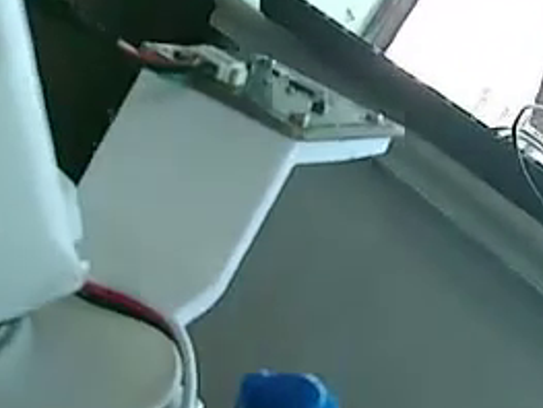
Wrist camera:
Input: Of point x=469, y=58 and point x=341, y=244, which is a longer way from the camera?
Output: That would be point x=469, y=58.
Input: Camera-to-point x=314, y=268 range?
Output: Maybe 596 mm.
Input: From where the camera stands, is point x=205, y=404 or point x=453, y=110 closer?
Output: Point x=453, y=110 is closer to the camera.
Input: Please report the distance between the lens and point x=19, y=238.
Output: I'd say 119 mm.
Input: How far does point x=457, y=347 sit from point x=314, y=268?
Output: About 117 mm apart.
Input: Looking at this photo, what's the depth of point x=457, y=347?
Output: About 518 mm.
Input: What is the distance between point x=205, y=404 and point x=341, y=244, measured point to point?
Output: Estimated: 152 mm.
